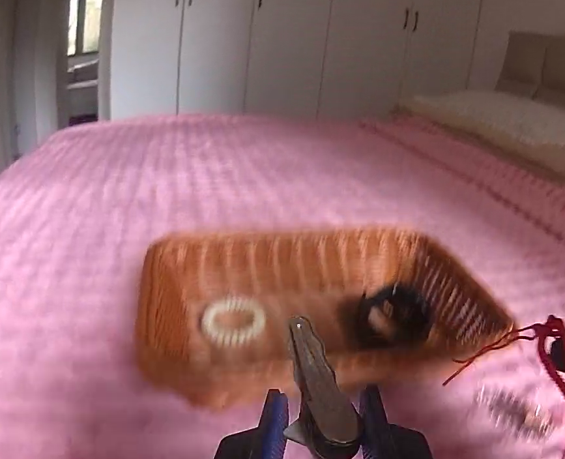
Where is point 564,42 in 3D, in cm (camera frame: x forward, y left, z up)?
(131.7, -118.7, 90.9)

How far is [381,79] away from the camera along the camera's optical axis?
218.3 centimetres

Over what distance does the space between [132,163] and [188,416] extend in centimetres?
65.3

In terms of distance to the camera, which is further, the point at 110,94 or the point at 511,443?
the point at 110,94

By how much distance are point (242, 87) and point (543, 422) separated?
6.739 ft

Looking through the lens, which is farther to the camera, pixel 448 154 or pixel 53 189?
pixel 448 154

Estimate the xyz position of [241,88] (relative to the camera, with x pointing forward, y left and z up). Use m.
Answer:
(2.036, 0.226, 0.752)

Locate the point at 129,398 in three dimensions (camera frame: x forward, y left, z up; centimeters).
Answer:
(25.8, 11.4, -11.7)

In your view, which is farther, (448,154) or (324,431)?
(448,154)

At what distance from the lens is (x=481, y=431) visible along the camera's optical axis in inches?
9.69

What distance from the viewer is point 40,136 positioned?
3.28 m

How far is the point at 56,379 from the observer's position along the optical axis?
0.869ft

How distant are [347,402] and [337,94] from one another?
2230 mm

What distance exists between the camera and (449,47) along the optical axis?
7.075ft

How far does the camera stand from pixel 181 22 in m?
1.80

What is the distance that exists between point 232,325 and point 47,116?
3.85 metres

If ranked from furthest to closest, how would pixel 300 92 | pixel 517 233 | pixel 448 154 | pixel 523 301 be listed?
pixel 300 92
pixel 448 154
pixel 517 233
pixel 523 301

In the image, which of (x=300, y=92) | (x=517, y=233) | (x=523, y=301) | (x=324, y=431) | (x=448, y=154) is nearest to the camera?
(x=324, y=431)

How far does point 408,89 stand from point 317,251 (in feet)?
7.07

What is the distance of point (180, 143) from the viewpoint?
3.119 ft

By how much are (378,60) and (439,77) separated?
16.71 inches

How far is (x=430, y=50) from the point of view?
7.055ft

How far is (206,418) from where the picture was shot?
24.9cm
